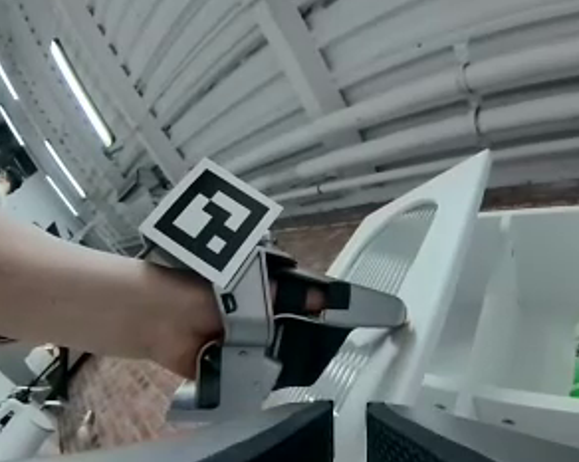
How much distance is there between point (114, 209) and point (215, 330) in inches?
201.00

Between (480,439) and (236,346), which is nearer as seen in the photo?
(480,439)

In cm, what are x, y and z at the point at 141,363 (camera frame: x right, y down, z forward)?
(-75.6, 63.8, 139.0)

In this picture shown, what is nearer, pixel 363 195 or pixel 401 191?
pixel 401 191

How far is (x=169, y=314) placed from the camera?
176 mm

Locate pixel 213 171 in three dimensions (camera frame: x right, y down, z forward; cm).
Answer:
(-5.0, -3.8, 19.6)

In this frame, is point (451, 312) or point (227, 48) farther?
point (227, 48)

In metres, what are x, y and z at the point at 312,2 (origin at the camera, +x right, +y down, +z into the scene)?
(0.064, -1.125, 1.304)

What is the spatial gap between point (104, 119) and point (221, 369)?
3.223 metres

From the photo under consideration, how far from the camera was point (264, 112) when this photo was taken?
1953mm

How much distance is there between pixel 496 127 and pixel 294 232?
1.093 meters

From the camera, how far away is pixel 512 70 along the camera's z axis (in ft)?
2.254

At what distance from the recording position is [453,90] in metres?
0.852

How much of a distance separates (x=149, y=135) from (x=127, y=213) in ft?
5.690

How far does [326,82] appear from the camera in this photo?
1.462 metres

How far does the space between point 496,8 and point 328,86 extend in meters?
0.860

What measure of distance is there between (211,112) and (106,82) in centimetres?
116.1

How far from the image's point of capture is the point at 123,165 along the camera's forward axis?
3739 mm

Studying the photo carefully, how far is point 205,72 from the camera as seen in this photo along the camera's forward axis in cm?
200.4

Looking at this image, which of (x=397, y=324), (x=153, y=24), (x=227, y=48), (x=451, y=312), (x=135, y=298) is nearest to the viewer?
(x=135, y=298)

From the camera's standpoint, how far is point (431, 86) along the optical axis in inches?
35.29

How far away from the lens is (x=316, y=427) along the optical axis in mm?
88

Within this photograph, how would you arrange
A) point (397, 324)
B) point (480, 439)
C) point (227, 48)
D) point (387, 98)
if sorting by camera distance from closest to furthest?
point (480, 439) → point (397, 324) → point (387, 98) → point (227, 48)
